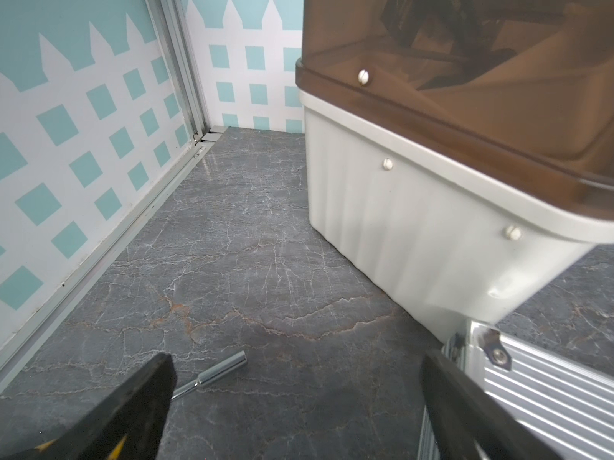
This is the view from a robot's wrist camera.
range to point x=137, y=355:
18.5 cm
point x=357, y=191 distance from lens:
17.8 cm
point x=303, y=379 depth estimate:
17.7 cm
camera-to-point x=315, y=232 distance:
26.8 cm
